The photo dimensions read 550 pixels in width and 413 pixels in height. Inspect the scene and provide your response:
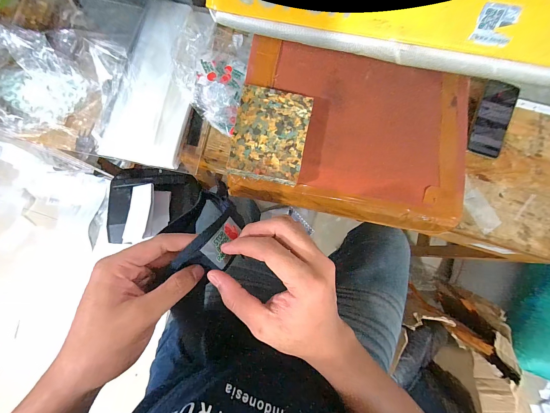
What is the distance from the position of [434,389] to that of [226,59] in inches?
45.61

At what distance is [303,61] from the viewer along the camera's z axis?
0.448 m

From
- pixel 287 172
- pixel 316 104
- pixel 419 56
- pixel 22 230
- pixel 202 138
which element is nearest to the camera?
pixel 419 56

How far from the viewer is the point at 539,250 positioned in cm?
56.7

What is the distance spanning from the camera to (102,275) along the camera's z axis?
0.220m

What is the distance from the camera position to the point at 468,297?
0.880 metres

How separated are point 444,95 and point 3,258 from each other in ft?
5.745

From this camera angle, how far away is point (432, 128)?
443mm

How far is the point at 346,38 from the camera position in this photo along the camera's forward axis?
0.170 m

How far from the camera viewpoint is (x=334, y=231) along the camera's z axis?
4.277ft

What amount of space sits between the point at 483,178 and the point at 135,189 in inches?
36.47

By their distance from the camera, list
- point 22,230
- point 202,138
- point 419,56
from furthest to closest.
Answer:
point 22,230
point 202,138
point 419,56

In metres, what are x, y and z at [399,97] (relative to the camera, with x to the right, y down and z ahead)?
(0.214, -0.188, 0.452)

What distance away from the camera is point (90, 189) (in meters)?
1.194

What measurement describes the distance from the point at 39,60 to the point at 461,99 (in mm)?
752

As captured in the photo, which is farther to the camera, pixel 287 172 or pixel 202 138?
pixel 202 138

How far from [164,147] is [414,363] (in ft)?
3.549

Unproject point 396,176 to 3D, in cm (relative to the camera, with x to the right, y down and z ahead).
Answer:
(20.0, -5.0, 43.1)

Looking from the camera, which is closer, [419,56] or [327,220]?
[419,56]

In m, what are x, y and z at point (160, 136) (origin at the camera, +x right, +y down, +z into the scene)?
(-0.223, -0.137, 0.512)

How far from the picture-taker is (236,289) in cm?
23.5

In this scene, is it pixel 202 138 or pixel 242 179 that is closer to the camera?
pixel 242 179

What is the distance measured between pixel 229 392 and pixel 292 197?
0.265m
